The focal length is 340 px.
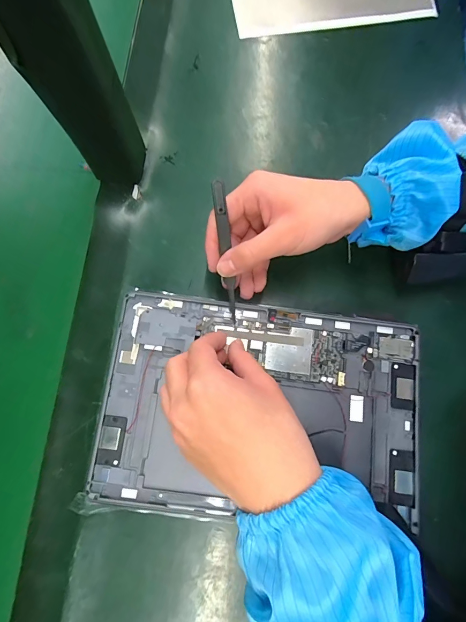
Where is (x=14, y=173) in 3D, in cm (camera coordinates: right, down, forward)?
(-24.0, -15.0, 37.3)

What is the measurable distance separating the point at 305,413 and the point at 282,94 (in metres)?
0.336

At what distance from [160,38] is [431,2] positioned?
0.325 metres

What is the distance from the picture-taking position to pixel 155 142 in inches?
13.98

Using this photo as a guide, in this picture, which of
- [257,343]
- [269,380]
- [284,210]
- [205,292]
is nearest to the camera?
[269,380]

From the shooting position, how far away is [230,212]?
0.871ft

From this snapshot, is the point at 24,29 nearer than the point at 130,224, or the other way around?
the point at 24,29

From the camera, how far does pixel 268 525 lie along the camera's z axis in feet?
0.591

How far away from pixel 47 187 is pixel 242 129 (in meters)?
0.219

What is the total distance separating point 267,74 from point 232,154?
0.102 meters

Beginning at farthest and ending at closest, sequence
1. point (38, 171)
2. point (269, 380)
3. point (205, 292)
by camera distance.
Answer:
1. point (38, 171)
2. point (205, 292)
3. point (269, 380)

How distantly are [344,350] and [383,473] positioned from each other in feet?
0.331

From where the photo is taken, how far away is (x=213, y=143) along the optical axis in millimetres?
364

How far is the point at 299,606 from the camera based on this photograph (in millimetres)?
160

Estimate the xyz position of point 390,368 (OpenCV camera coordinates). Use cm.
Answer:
(13.3, 4.9, 28.7)

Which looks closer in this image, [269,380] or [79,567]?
[269,380]

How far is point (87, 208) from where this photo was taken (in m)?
0.336

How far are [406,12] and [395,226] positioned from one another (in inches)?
13.26

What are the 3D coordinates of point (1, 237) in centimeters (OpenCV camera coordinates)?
(-24.7, -7.8, 36.4)

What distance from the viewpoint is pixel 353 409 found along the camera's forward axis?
282 mm

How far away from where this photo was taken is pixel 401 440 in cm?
27.7

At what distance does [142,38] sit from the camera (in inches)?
15.10

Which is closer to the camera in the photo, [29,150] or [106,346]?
[106,346]
